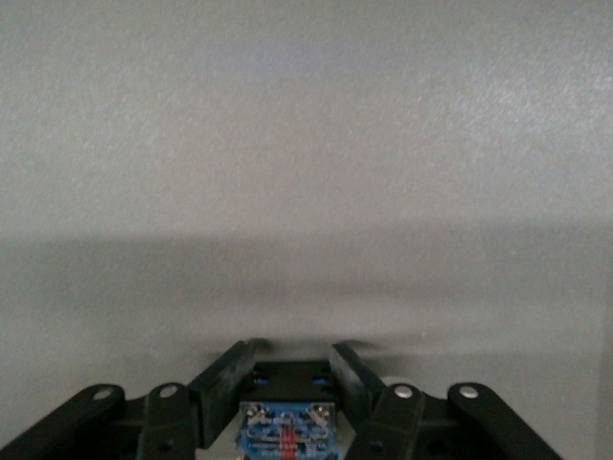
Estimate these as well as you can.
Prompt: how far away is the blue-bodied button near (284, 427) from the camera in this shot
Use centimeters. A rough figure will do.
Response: Roughly 13 cm.

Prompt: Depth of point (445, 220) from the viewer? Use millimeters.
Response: Approximately 145 mm.

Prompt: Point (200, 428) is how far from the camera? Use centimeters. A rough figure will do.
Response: Roughly 9 cm from the viewpoint.

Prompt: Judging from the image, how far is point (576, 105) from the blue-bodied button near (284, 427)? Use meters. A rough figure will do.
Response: That's roughly 0.16 m.

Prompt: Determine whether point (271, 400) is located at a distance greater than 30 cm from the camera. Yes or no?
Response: no

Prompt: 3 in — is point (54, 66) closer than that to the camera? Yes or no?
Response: no

